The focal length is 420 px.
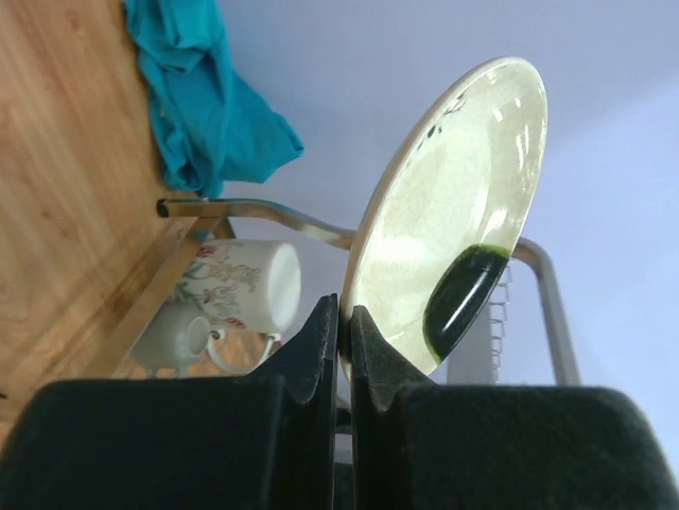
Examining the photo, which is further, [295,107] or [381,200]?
[295,107]

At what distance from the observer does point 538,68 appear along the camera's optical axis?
0.469 metres

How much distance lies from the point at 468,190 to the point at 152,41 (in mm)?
407

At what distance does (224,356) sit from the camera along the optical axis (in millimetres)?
637

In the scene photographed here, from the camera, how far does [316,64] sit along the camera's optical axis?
50.8 centimetres

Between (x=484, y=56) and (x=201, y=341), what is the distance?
0.439 meters

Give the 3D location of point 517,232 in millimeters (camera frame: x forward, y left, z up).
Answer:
(230, -95, 15)

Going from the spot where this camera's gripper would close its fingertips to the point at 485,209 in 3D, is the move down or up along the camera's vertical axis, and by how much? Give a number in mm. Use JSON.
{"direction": "up", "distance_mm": 44}

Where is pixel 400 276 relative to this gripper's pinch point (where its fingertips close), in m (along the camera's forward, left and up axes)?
(0.033, -0.025, 0.011)

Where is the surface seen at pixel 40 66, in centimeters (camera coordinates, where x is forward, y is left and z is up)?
(34.9, 26.1, 16.4)

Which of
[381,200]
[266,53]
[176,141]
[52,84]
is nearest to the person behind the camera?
[381,200]

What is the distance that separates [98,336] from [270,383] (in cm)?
44.8

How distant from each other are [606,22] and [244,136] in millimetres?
411

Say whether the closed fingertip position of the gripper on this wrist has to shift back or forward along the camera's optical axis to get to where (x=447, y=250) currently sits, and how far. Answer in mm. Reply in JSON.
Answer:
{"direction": "forward", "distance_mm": 58}

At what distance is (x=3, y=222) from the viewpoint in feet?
1.053

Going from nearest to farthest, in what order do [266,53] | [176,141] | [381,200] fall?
[381,200] < [176,141] < [266,53]

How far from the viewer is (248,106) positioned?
18.69 inches

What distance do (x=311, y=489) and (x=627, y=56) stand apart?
0.556 metres

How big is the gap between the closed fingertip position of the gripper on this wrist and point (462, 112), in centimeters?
8.9

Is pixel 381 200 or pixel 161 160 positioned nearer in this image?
pixel 381 200

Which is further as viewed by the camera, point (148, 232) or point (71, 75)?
point (148, 232)

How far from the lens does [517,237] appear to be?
0.232 meters

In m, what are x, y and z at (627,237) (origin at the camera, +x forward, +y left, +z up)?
(0.553, -0.380, 0.029)

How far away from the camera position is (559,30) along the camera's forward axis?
1.463ft

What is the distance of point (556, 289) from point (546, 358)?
443mm

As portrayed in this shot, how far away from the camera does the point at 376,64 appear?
1.630 ft

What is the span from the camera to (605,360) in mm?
670
